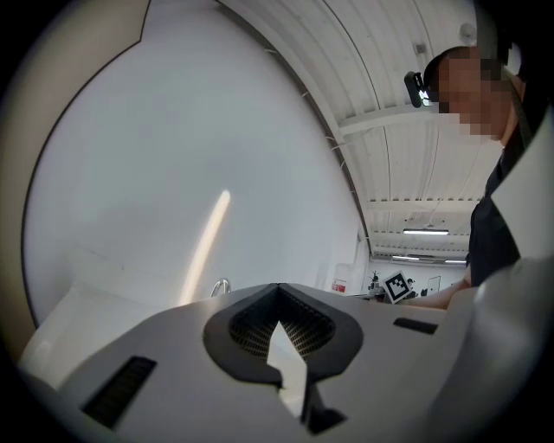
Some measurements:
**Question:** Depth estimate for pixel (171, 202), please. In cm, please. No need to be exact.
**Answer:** 41 centimeters.

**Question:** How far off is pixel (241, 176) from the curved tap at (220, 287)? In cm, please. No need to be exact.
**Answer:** 55 centimeters.

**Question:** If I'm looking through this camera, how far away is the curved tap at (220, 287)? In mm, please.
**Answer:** 538 millimeters.

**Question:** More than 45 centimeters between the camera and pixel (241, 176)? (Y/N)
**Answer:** Y.

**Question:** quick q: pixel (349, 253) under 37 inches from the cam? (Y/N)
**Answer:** N.

